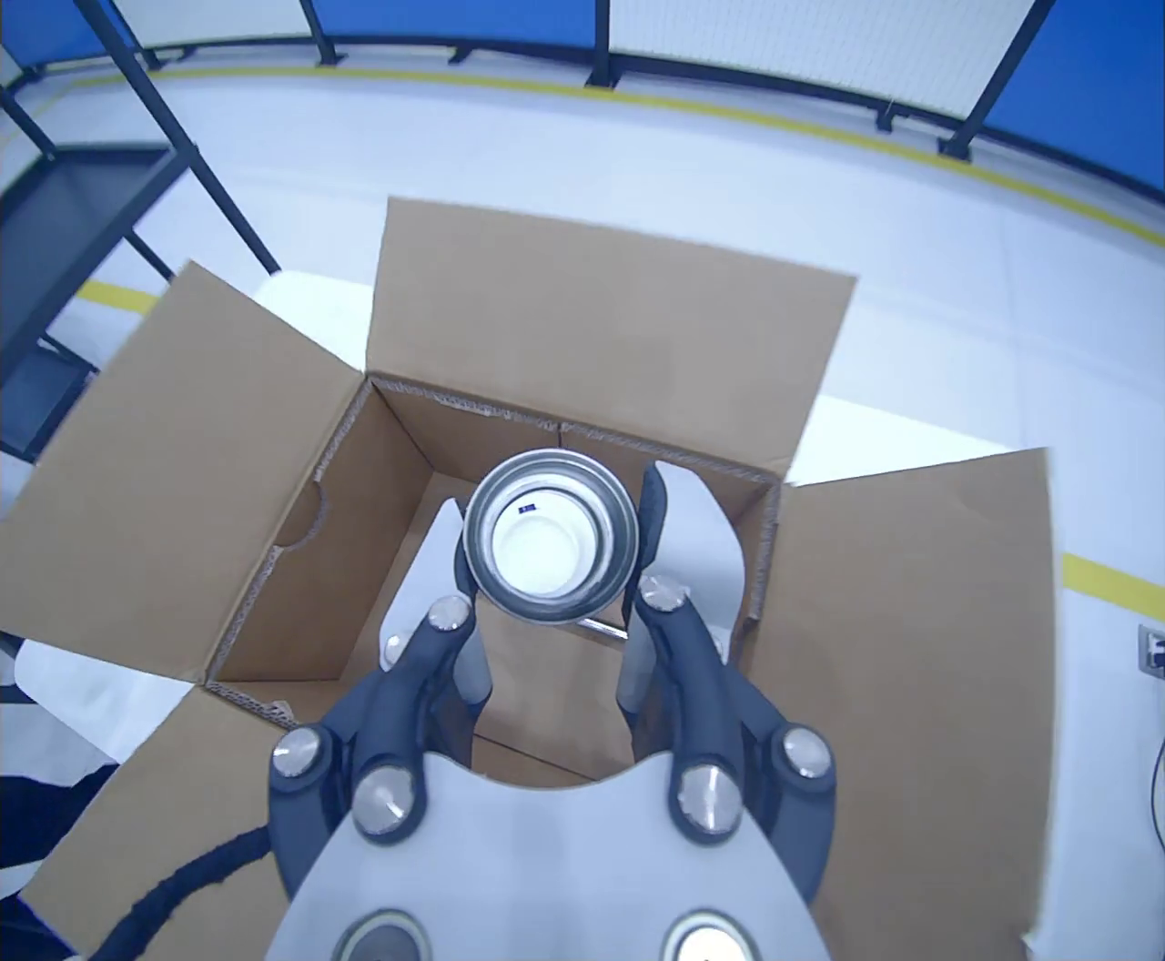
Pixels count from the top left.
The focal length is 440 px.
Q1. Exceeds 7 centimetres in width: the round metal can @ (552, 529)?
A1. no

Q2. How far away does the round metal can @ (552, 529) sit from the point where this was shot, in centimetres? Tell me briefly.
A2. The camera is separated from the round metal can @ (552, 529) by 10.3 centimetres.

